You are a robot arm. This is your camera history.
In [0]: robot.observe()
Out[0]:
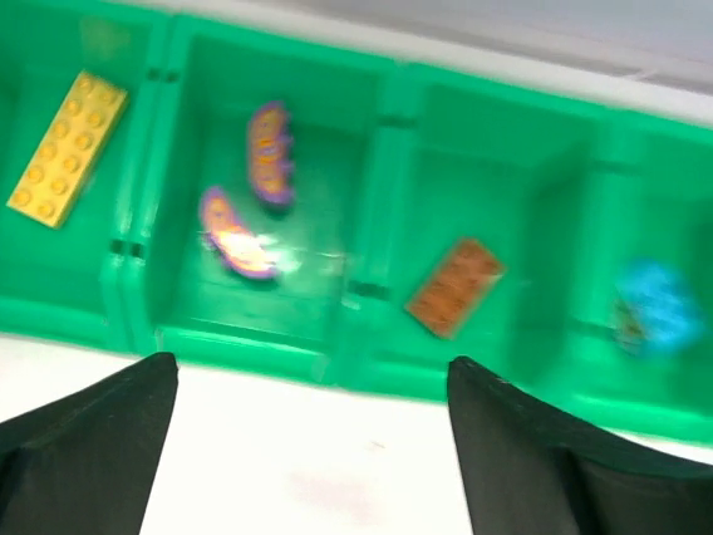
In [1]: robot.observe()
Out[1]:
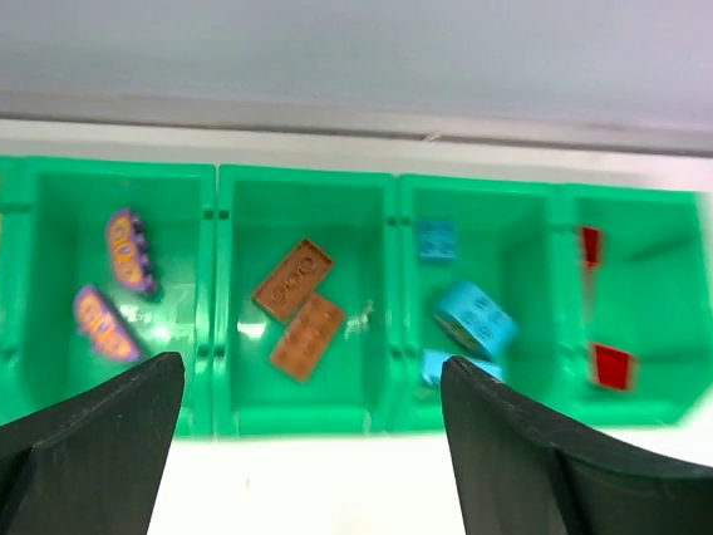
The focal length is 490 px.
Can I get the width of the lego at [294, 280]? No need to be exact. Roughly 31 mm
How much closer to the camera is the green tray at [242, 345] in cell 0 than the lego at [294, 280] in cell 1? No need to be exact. 105 mm
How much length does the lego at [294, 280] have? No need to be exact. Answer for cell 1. Roughly 64 mm
